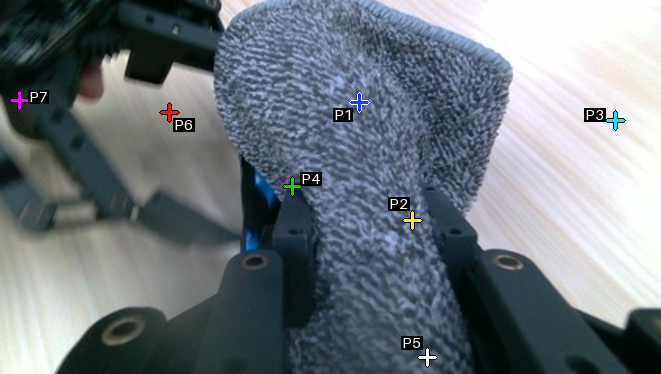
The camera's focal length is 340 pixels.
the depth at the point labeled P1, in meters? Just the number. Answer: 0.092
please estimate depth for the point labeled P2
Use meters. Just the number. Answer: 0.077
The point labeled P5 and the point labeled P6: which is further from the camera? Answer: point labeled P6
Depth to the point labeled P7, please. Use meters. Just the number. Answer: 0.108
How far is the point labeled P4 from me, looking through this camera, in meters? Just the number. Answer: 0.093
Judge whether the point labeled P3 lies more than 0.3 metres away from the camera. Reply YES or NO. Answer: NO
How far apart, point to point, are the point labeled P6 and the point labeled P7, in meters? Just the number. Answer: 0.101
